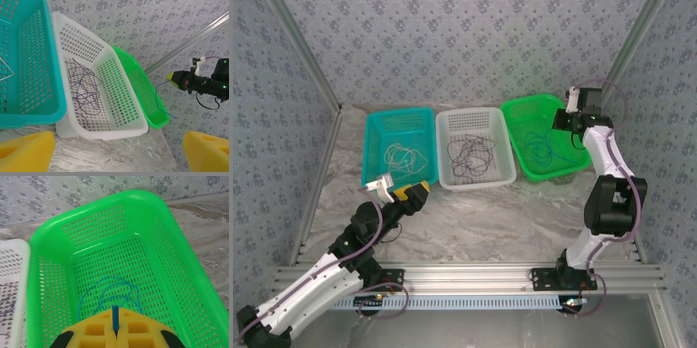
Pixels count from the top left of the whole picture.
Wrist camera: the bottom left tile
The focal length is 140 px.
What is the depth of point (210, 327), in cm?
18.0
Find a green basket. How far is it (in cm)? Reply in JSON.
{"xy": [96, 203], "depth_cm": 26.5}
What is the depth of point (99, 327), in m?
0.071
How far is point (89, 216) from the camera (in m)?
0.277
